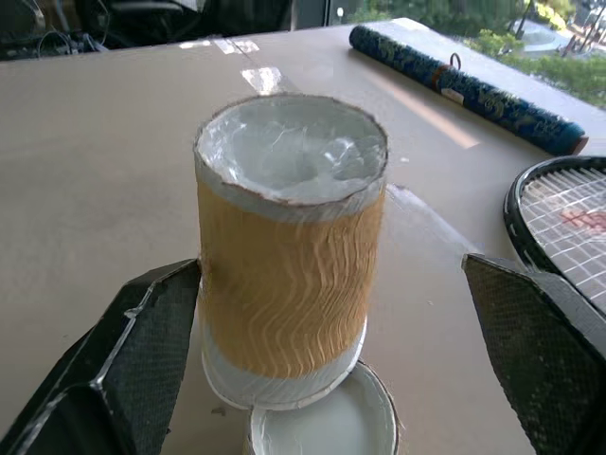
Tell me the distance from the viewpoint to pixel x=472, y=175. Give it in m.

Around 0.370 metres.

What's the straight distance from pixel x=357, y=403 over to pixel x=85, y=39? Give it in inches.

Around 49.7 inches.

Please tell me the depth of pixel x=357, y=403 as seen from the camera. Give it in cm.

Around 13.2 centimetres.

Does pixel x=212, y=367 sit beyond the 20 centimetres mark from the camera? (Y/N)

N.

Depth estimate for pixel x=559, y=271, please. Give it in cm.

Around 24.8 centimetres.

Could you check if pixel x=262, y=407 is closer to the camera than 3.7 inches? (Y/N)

N.

